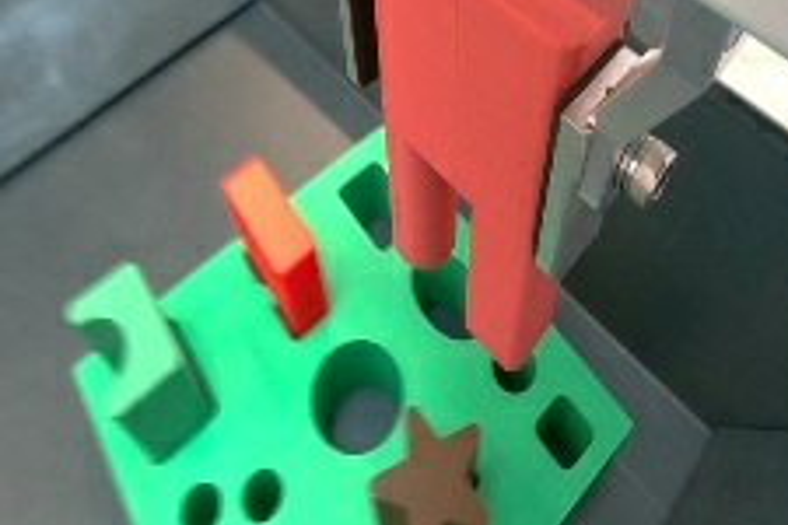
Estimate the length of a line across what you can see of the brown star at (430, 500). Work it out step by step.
Real size ≈ 4.5 cm
Edge pixels: (377, 507), (478, 495)
Size in the image = √((478 − 377)² + (507 − 495)²) = 102 px
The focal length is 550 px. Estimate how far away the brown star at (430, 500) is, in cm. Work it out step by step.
Depth = focal length × real size / size in the image = 550 × 4.5 / 102 = 24.3 cm
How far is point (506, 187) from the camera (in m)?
0.131
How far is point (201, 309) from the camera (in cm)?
33.4
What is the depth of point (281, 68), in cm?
50.0
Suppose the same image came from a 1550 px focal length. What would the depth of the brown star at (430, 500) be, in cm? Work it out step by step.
Depth = focal length × real size / size in the image = 1550 × 4.5 / 102 = 68.4 cm
